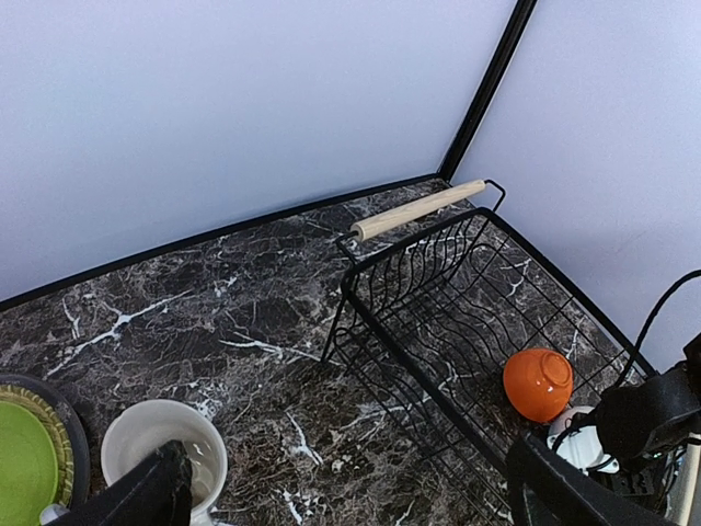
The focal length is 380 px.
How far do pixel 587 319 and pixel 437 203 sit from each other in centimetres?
51.7

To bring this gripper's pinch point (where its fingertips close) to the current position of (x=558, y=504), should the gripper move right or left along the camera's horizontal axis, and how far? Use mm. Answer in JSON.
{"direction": "right", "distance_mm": 48}

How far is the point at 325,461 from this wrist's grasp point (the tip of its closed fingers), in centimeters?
32.8

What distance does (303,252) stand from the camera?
0.588 meters

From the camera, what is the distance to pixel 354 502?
0.216 feet

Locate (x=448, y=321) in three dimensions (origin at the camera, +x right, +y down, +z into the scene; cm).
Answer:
(16.8, 8.9, 56.9)

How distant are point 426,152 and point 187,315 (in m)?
0.644

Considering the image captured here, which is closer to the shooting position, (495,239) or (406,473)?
(406,473)

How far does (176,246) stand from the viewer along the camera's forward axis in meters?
0.528

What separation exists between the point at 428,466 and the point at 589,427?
19.4 centimetres

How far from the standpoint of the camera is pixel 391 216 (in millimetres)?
363

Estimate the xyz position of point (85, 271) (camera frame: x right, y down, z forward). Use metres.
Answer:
(-0.368, 0.010, 0.457)

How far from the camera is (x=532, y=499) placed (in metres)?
0.075

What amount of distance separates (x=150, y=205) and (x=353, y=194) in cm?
39.3

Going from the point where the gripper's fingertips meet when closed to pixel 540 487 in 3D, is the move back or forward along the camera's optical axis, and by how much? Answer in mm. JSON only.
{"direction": "back", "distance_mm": 20}

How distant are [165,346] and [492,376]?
0.453m

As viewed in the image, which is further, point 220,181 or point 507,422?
point 220,181

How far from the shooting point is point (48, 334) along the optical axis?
1.215 feet

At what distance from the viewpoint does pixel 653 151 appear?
529mm

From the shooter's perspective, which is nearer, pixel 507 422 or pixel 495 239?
pixel 507 422

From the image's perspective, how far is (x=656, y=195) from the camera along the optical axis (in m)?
0.548

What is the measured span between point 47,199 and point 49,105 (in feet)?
0.403

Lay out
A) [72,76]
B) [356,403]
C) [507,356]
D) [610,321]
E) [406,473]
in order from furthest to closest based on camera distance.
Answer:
1. [610,321]
2. [507,356]
3. [356,403]
4. [406,473]
5. [72,76]

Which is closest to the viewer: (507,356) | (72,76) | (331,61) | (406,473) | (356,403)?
(72,76)

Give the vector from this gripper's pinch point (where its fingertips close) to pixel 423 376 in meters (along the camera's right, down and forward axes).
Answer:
(0.067, 0.041, 0.213)

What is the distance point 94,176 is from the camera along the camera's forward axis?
0.387 metres

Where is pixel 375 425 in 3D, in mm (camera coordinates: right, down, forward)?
(40, 193, 421)
